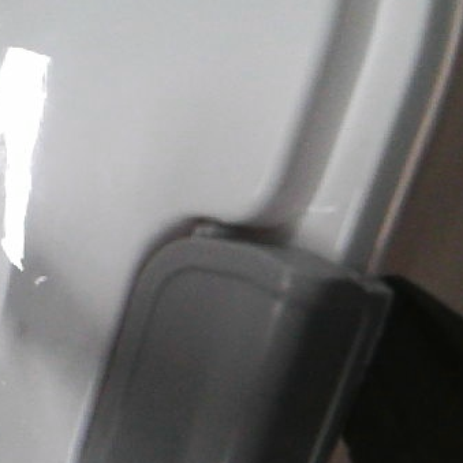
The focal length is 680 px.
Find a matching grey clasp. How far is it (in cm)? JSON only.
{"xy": [241, 369], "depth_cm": 8.8}
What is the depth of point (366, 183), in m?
0.087
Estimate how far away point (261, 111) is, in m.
0.090
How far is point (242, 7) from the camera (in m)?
0.094
